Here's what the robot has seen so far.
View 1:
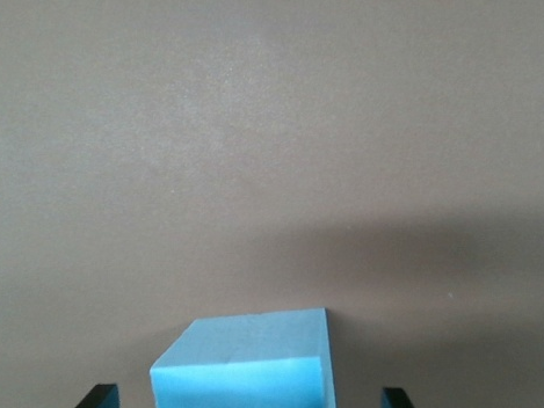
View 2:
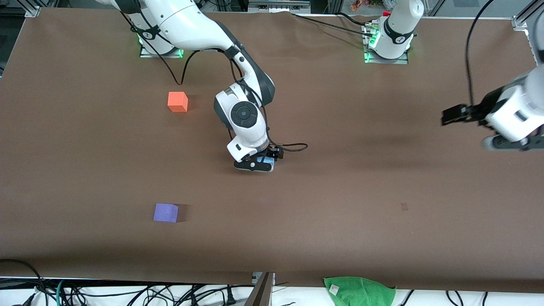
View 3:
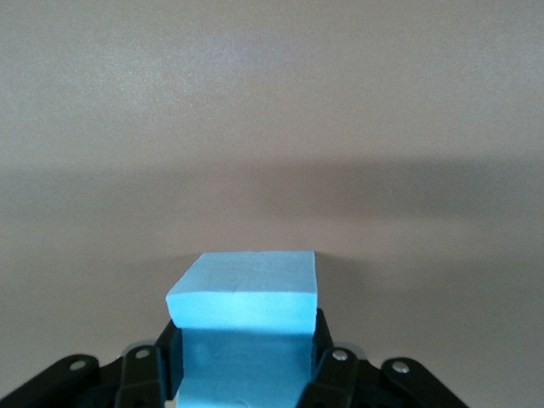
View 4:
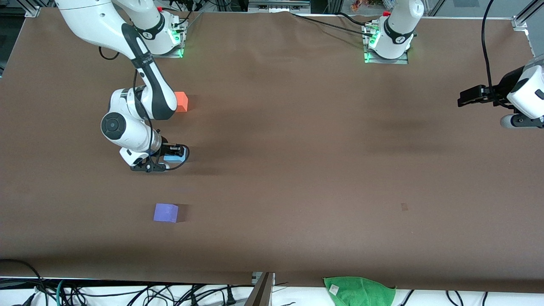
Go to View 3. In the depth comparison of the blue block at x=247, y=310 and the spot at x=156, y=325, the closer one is the blue block at x=247, y=310.
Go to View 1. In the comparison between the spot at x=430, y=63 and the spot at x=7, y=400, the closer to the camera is the spot at x=430, y=63.
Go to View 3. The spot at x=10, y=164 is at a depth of 19 cm.
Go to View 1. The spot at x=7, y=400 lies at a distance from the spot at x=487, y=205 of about 26 cm.
